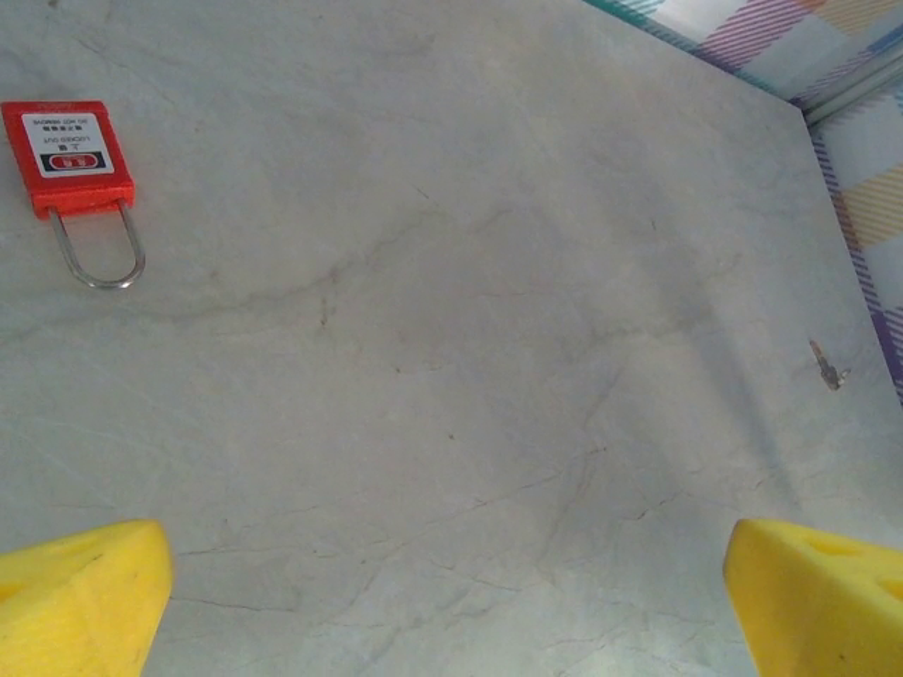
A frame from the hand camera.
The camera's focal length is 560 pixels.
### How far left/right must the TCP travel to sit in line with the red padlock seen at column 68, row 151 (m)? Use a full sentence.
With respect to the gripper tips, the lateral displacement of the red padlock seen at column 68, row 151 is 0.162 metres to the left.

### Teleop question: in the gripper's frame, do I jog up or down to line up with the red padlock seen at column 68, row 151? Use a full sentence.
In gripper coordinates, the vertical direction toward the red padlock seen at column 68, row 151 is up.

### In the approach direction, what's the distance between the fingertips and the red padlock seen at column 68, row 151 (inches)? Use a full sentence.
The red padlock seen at column 68, row 151 lies ahead of the gripper tips, along the gripper axis, by 7.1 inches.

